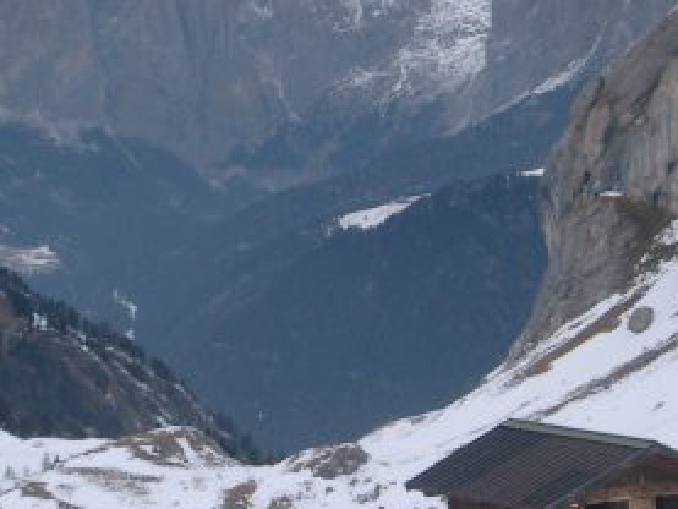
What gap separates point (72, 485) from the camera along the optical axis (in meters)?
71.3

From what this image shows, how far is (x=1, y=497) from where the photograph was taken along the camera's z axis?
69348 millimetres

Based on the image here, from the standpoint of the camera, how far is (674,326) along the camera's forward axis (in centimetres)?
7881

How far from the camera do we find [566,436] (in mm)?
24370

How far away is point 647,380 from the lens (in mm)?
68047

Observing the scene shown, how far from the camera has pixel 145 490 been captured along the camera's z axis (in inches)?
2843

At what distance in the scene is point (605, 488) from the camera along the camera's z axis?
22.5 metres

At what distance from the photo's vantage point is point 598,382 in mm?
74714

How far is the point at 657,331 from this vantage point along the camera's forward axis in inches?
3139
